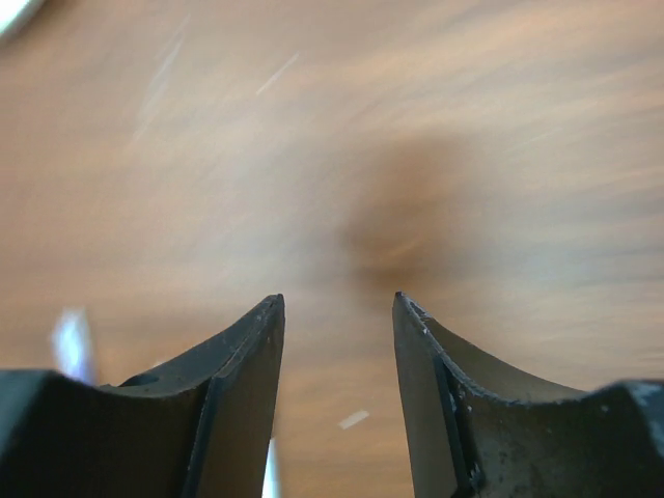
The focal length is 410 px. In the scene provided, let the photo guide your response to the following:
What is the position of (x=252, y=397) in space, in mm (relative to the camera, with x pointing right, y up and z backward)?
(-21, -35, -99)

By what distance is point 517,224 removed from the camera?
18.1 centimetres

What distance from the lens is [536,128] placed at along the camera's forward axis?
17.0 cm

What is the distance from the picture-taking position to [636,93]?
16.1 centimetres

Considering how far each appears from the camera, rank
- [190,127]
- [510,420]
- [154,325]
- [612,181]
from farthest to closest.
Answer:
[154,325] → [190,127] → [612,181] → [510,420]

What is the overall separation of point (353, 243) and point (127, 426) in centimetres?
15.4

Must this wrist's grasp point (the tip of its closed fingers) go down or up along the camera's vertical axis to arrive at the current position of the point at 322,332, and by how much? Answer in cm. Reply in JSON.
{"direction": "down", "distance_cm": 2.1}

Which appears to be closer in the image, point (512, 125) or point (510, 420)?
point (510, 420)

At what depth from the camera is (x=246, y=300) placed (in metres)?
0.212

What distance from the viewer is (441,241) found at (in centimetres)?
18.8

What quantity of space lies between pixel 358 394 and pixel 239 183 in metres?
0.124

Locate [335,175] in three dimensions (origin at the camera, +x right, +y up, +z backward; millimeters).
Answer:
(-2, 37, -189)

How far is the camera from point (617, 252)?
176 mm

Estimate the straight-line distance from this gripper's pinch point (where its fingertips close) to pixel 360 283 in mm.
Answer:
51

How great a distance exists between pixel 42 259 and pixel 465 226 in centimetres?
22.9

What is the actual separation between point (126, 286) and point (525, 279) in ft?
0.674

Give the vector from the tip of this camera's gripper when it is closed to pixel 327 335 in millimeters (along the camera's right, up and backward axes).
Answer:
(-5, -23, -60)

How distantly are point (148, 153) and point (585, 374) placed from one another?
0.779 feet

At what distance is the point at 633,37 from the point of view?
0.514 feet

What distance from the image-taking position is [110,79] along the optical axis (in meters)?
0.195

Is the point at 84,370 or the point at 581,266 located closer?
the point at 581,266

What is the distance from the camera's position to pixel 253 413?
0.100 metres

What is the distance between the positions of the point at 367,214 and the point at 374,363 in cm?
7.7

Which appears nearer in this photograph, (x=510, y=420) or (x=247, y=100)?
(x=510, y=420)

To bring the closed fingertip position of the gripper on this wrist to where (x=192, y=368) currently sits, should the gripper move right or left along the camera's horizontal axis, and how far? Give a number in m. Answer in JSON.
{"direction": "left", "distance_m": 0.028}

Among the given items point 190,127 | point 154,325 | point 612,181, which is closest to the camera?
point 612,181

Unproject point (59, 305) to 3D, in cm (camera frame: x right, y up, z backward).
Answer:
(-16.2, -2.9, -23.3)
